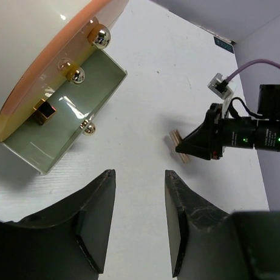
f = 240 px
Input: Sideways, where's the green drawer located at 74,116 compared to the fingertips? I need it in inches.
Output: left: 3.9
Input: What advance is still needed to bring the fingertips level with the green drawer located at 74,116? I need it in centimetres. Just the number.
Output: 16.4
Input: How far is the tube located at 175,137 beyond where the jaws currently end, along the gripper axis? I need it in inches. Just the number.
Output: 11.1
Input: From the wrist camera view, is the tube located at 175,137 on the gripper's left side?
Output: nope
